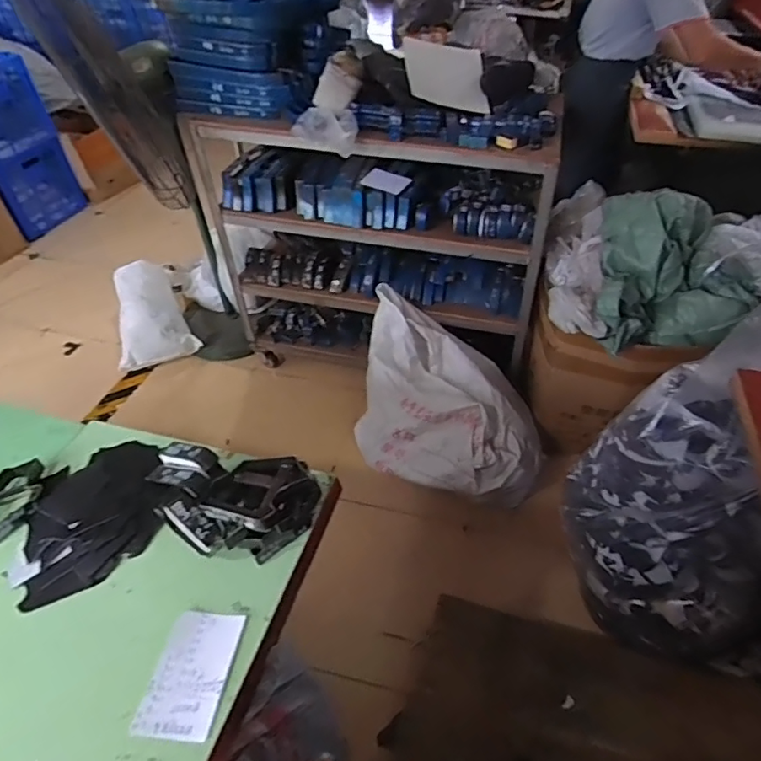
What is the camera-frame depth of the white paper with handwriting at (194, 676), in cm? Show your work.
Edge pixels: (211, 612), (164, 740)
Physical span across the line of sight ≈ 19.2 cm
Apparent span = √((211 - 164)² + (740 - 612)²) = 136 px
Focal length ≈ 520 px
Distance from the camera = focal length · physical span / apparent span = 520 · 19.2 / 136 = 73.4 cm
